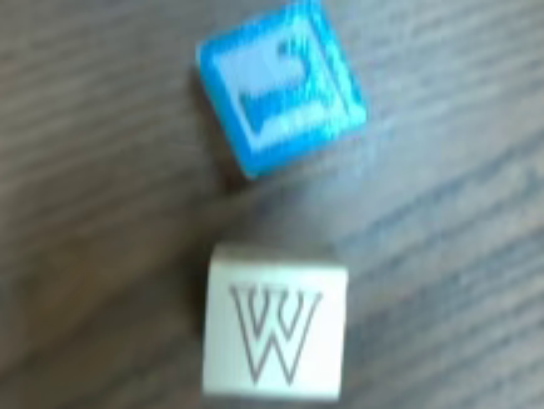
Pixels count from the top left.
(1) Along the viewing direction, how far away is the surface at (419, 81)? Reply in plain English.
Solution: The surface at (419, 81) sits 0.204 meters from the camera.
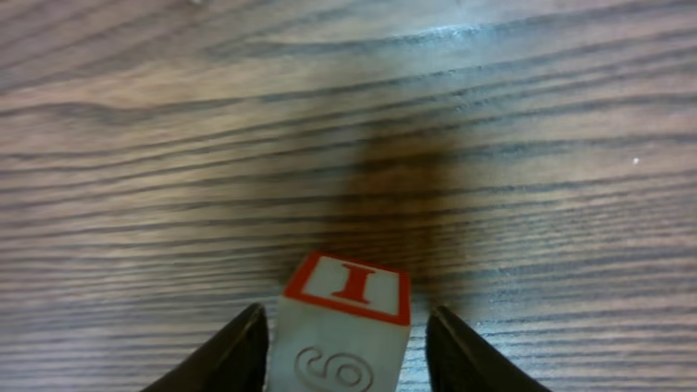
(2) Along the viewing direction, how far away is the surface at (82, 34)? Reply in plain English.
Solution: The surface at (82, 34) sits 0.104 meters from the camera.
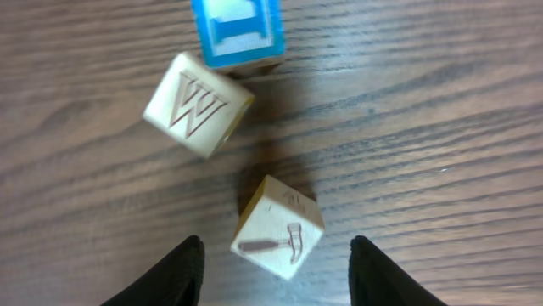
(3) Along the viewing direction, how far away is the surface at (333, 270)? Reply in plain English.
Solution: The surface at (333, 270) sits 0.150 meters from the camera.
